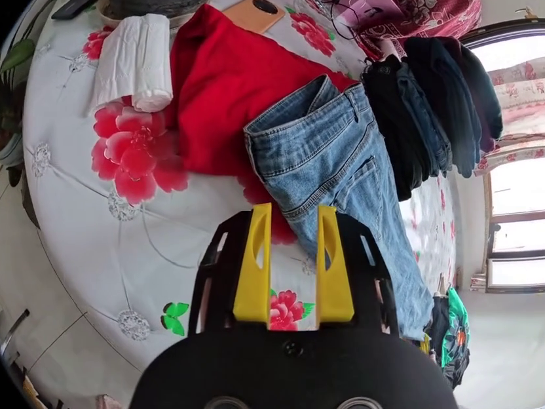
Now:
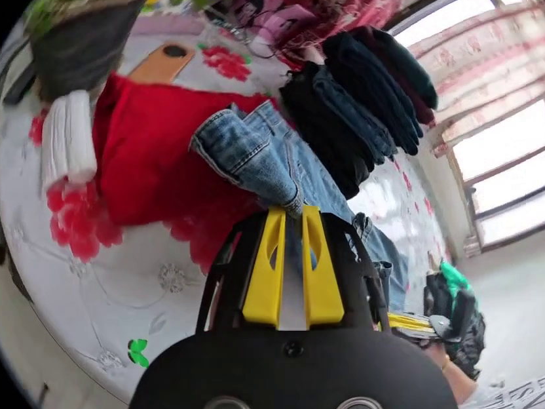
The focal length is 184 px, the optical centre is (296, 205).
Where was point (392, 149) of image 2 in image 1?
[448, 165]
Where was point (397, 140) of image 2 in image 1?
[455, 158]
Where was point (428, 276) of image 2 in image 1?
[435, 297]
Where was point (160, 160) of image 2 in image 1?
[249, 110]
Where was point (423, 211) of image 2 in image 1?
[447, 233]
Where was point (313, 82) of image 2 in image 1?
[397, 78]
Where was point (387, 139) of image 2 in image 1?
[447, 155]
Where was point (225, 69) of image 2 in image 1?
[312, 38]
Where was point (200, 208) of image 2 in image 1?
hidden
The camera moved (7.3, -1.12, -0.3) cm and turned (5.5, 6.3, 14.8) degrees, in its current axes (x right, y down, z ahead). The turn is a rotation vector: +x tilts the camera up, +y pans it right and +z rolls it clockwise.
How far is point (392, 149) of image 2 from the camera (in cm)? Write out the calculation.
Match in image 1: (448, 165)
Lens distortion: too large to triangulate
Depth ≈ 47.7 cm
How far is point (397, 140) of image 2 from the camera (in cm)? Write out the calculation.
Match in image 1: (455, 158)
Lens distortion: too large to triangulate
Depth ≈ 45.6 cm
